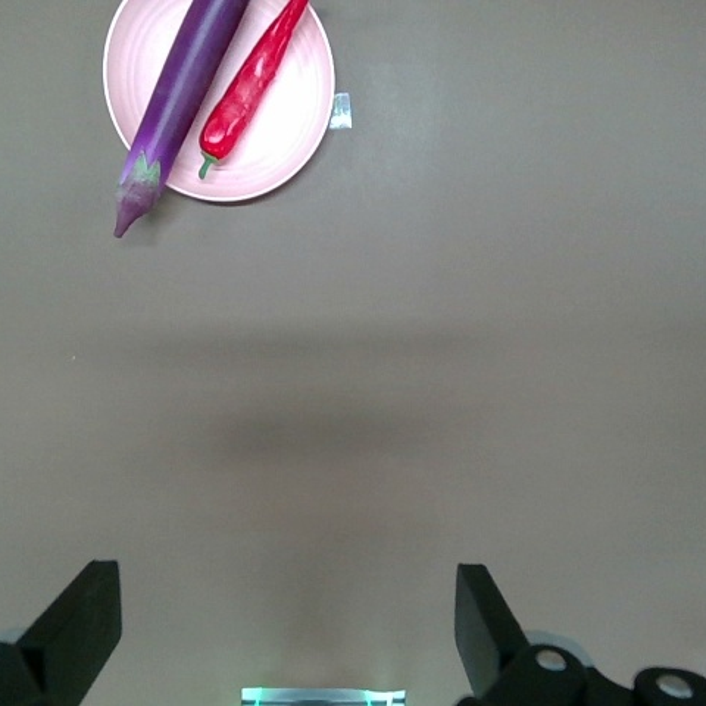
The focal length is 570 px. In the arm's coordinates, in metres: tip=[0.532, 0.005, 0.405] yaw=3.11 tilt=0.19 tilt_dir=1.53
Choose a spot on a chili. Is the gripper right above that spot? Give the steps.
Chili: at (252, 81)
Going straight down, the gripper lands at: (316, 308)
Error right in the picture ≈ -0.051 m
Error up in the picture ≈ 0.201 m
Picture right, in the arm's axes = (cos(yaw), sin(yaw)) = (cos(3.11), sin(3.11)) = (-1.000, 0.032)
Picture up, in the arm's axes = (-sin(yaw), cos(yaw)) = (-0.032, -1.000)
Move = error right × picture right + error up × picture up = -0.051 × (-1.000, 0.032) + 0.201 × (-0.032, -1.000) = (0.045, -0.203) m
Target = tip + move = (0.532, 0.005) + (0.045, -0.203) = (0.577, -0.198) m
Distance to move = √(0.045² + (-0.203)²) = 0.208 m
Lined up (within 0.02 m)? 0.208 ≥ 0.02, so no
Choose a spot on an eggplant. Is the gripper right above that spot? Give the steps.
Eggplant: at (178, 103)
Going straight down, the gripper lands at: (316, 308)
Error right in the picture ≈ -0.110 m
Error up in the picture ≈ 0.182 m
Picture right, in the arm's axes = (cos(yaw), sin(yaw)) = (cos(3.11), sin(3.11)) = (-1.000, 0.032)
Picture up, in the arm's axes = (-sin(yaw), cos(yaw)) = (-0.032, -1.000)
Move = error right × picture right + error up × picture up = -0.110 × (-1.000, 0.032) + 0.182 × (-0.032, -1.000) = (0.104, -0.186) m
Target = tip + move = (0.532, 0.005) + (0.104, -0.186) = (0.636, -0.181) m
Distance to move = √(0.104² + (-0.186)²) = 0.213 m
Lined up (within 0.02 m)? 0.213 ≥ 0.02, so no
